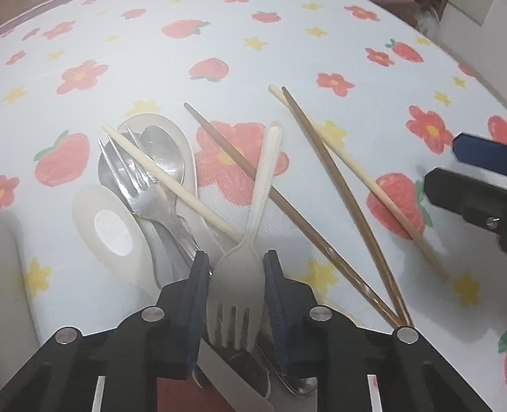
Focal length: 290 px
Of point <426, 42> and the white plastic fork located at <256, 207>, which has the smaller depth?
Should be the white plastic fork located at <256, 207>.
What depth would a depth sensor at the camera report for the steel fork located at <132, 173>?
Roughly 146 mm from the viewpoint.
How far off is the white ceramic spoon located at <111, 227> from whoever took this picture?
Depth: 150 mm.
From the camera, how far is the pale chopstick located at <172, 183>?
I'd say 143 mm.
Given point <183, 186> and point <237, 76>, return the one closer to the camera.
Point <183, 186> is closer.
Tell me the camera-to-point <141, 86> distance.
217 mm from the camera.
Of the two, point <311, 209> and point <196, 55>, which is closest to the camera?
The closer one is point <311, 209>.
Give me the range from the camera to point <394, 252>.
Its depth is about 160 mm.
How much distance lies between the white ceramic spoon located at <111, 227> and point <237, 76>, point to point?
161 mm or so.
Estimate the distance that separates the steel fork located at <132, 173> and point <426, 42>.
Close to 423 mm.
